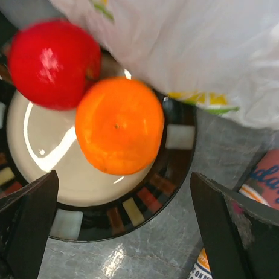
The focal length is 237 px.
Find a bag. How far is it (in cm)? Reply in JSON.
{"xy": [225, 53], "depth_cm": 14.4}
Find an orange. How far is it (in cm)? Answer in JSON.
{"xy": [119, 125], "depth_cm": 18.9}
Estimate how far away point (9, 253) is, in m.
0.088
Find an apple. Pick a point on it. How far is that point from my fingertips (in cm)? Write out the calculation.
Where the fingertips would meet: pixel (123, 178), depth ≈ 14.9 cm
Apple: pixel (53, 63), depth ≈ 17.7 cm
Ahead = object depth - fingertip depth = 17.7 - 14.9 = 2.8 cm
Right of the fingertips ≈ -5.3 cm
Down from the fingertips ≈ -8.2 cm
Distance = √(ahead² + right² + down²) = √(2.8² + (-5.3)² + (-8.2)²) = 10.2 cm
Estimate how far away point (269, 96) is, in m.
0.173
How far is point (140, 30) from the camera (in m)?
0.160
